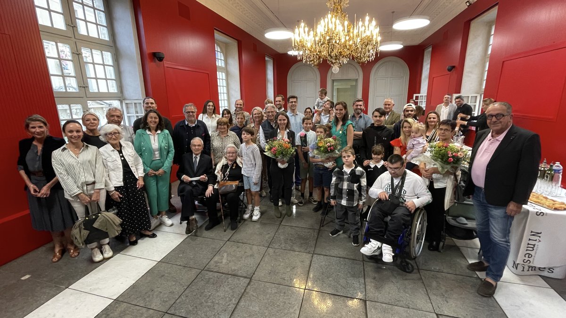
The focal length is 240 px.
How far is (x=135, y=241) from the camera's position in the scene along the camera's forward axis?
3.08 m

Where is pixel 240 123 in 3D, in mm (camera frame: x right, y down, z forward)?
(-765, -634, 4340)

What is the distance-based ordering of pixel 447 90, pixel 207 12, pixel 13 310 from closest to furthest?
pixel 13 310 → pixel 207 12 → pixel 447 90

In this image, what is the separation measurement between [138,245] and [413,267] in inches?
128

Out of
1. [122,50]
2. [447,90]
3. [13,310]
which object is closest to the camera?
[13,310]

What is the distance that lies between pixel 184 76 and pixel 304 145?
11.1 ft

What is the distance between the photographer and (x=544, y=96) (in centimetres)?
360

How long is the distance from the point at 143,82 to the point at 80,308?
3752 mm

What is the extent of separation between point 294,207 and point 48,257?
3.21 meters

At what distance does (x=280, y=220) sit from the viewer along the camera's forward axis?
3.65m

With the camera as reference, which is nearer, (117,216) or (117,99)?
(117,216)

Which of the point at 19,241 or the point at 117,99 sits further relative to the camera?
the point at 117,99

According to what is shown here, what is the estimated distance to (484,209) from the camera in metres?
2.31

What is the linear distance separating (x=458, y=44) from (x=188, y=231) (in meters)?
8.05

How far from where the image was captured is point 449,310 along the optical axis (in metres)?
2.04

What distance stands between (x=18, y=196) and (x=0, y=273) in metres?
0.82

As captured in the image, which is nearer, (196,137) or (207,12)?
(196,137)

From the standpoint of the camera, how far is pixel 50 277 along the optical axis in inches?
99.0

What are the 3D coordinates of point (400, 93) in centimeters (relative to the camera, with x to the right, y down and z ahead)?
(550, -304, 1130)

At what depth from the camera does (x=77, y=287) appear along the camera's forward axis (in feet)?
7.79

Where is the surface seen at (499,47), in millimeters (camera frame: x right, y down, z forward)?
(4225, -2179, 4719)

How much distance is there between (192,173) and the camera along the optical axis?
3.45 meters

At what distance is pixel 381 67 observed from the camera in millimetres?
11164
